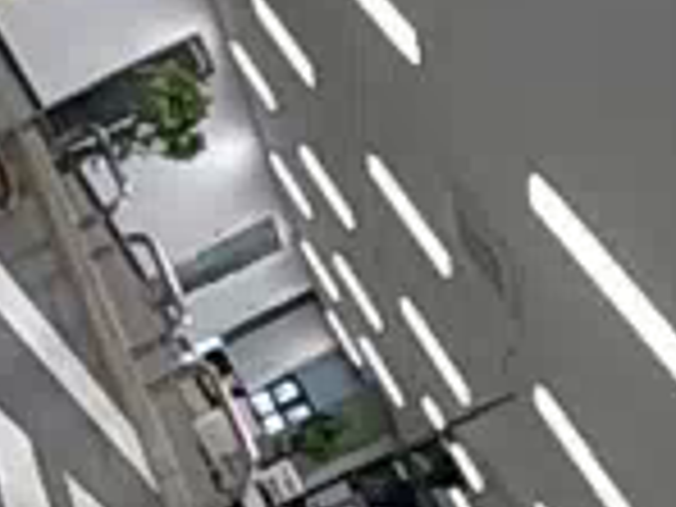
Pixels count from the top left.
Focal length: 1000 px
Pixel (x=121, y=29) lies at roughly 733.9 centimetres from the camera.
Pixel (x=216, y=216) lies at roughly 870.9 centimetres from the camera.
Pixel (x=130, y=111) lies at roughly 725.5 centimetres from the camera.
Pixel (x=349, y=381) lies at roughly 900.4 centimetres from the camera.
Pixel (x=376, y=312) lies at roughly 885.4 centimetres from the camera.
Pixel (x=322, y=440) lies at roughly 850.1 centimetres from the camera.
